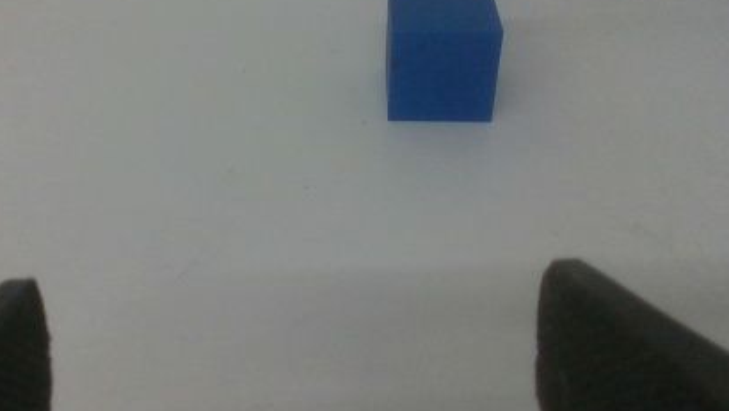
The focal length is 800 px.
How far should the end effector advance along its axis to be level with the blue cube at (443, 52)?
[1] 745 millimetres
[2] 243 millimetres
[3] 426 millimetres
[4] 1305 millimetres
2

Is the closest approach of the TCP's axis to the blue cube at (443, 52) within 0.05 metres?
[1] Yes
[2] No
2

